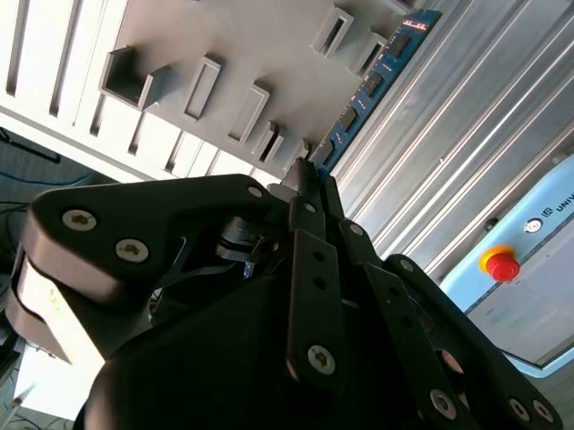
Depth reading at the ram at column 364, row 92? Approx. 15.2 centimeters
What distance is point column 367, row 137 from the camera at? Approx. 34.8 centimeters
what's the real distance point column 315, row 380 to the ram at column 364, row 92 Approx. 12.3 centimeters
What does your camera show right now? My black gripper is holding a blue circuit board with dark chips above a silver, grooved metal surface.
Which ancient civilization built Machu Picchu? Machu Picchu was built by the Inca.
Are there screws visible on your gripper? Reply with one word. Yes
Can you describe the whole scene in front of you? My black gripper fills much of the lower part of the view, with a thin blue circuit board at its tip. Beyond it are a grey panel with raised rectangular holders and a ridged metal surface. On the right is a light blue-framed device with a red button on a yellow base.
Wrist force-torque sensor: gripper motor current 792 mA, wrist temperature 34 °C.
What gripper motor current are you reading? The gripper motor current is 792 mA.
